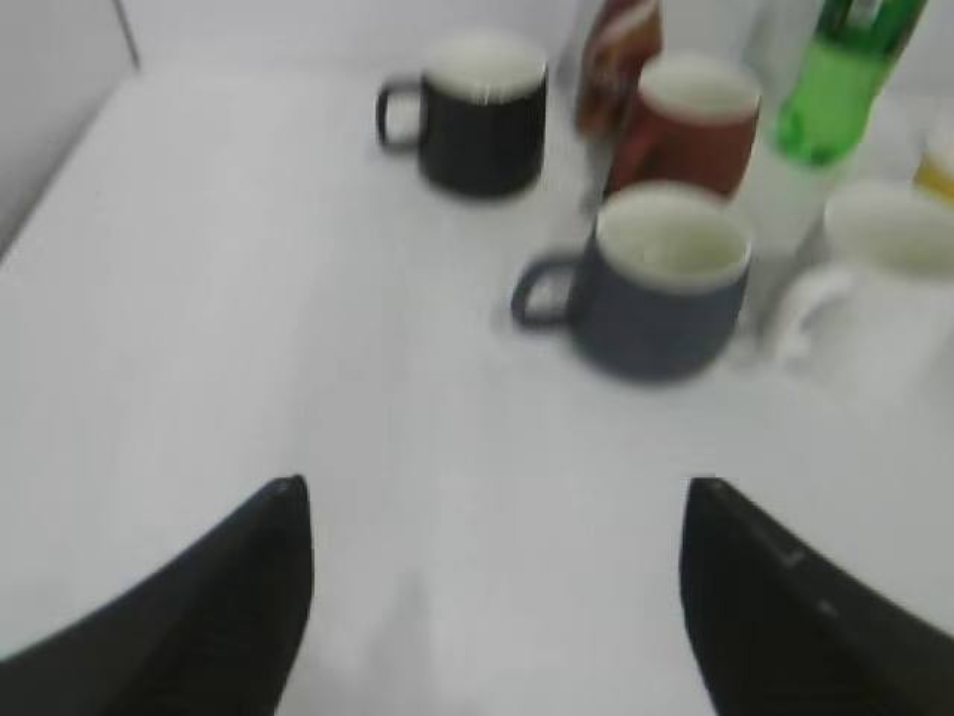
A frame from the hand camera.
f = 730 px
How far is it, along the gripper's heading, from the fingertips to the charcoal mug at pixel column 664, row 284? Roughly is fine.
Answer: 23 cm.
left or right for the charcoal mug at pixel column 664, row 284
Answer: Right.
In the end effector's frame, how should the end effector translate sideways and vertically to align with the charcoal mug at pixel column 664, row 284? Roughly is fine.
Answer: Right: 8 cm, down: 3 cm.
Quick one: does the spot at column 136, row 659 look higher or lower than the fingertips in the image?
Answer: Lower.
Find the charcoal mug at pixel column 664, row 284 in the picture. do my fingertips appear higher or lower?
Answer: Lower.
